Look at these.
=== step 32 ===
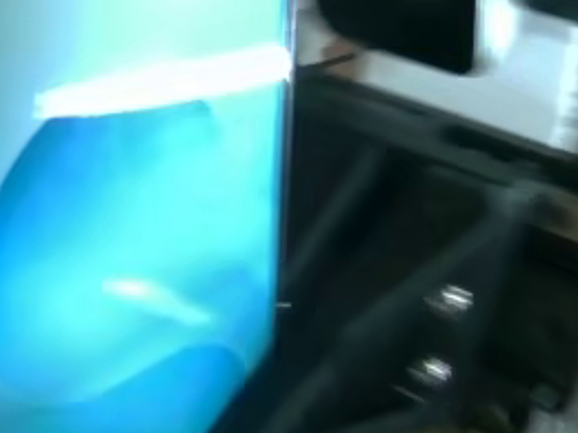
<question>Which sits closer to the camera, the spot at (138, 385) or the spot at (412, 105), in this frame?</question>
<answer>The spot at (138, 385).</answer>
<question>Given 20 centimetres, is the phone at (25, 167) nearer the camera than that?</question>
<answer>Yes.</answer>
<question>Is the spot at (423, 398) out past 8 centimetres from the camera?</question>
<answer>Yes.</answer>
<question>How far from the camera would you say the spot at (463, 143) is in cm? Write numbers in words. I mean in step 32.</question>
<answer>Sixteen centimetres.</answer>
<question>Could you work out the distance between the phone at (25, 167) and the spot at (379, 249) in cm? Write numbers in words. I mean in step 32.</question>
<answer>Eight centimetres.</answer>
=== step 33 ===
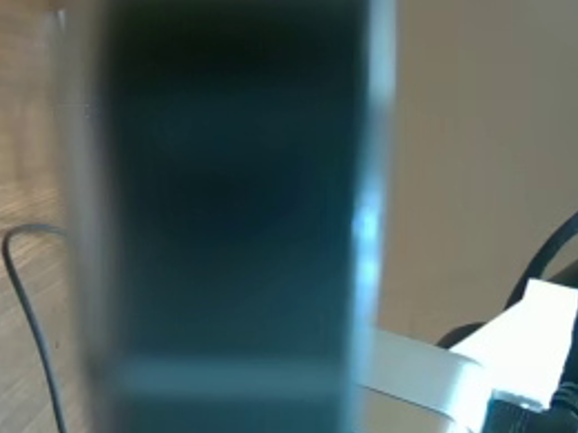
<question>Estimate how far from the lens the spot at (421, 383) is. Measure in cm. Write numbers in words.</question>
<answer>Thirteen centimetres.</answer>
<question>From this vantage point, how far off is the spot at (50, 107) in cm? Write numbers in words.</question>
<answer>Fifty-three centimetres.</answer>
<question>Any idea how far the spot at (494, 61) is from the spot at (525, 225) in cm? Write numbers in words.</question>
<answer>Twenty-three centimetres.</answer>
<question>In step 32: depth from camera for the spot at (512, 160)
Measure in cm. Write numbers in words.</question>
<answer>Sixteen centimetres.</answer>
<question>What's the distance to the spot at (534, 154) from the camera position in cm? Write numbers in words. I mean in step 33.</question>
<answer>Ninety-eight centimetres.</answer>
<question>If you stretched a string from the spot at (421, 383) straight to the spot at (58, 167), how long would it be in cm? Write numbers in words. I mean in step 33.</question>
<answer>Thirty-eight centimetres.</answer>
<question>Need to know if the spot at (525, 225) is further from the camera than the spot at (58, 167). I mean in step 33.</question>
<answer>Yes.</answer>
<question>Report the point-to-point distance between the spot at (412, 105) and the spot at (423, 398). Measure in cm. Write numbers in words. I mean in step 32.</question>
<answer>Seven centimetres.</answer>
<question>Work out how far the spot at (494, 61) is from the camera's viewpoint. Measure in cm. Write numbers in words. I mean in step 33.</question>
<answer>Ninety-five centimetres.</answer>
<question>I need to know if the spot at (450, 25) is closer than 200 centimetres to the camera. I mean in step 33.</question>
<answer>Yes.</answer>
